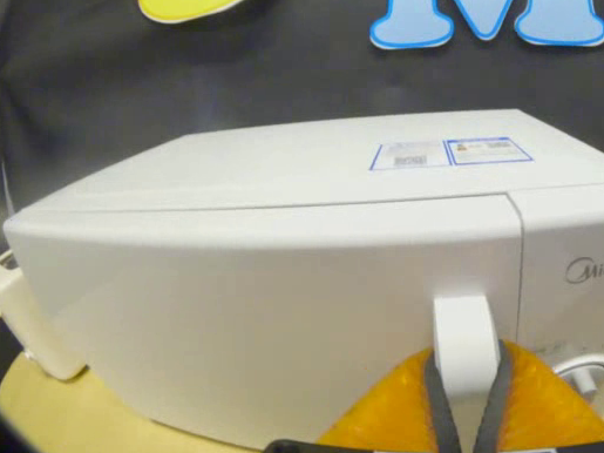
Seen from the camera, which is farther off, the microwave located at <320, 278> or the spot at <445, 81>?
It's the spot at <445, 81>.
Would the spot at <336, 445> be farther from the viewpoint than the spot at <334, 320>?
No.
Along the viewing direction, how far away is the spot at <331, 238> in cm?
13.8 centimeters or so.
